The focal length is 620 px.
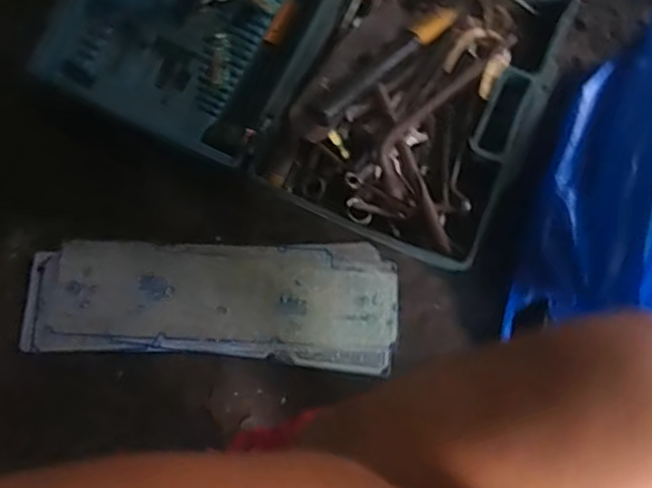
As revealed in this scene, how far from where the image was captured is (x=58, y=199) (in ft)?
2.678

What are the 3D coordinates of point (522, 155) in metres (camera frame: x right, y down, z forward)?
(0.241, -0.110, 0.762)

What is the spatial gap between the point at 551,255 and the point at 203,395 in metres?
0.426

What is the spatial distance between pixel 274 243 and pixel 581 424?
0.536 metres

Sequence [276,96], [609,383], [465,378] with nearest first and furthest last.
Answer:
[609,383] < [465,378] < [276,96]

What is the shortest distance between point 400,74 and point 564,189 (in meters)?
0.255

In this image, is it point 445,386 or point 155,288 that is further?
point 155,288

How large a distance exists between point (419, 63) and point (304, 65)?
15.3cm

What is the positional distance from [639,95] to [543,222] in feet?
0.654

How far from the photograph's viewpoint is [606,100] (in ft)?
2.450

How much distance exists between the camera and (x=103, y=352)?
2.468 feet

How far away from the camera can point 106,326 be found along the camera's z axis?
2.492 feet

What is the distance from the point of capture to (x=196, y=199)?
811 millimetres

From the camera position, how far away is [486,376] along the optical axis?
32.1cm

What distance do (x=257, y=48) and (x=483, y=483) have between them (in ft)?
2.128

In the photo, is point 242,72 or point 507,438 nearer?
point 507,438

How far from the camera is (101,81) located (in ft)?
2.540

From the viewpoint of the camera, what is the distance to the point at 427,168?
0.790m

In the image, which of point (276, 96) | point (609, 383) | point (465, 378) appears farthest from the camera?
point (276, 96)

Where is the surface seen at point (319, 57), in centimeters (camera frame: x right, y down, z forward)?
(-0.9, -23.9, 78.0)

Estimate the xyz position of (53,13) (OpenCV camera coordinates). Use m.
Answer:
(-0.346, -0.293, 0.763)

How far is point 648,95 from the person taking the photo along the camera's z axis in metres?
0.709

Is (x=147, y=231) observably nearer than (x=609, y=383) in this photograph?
No
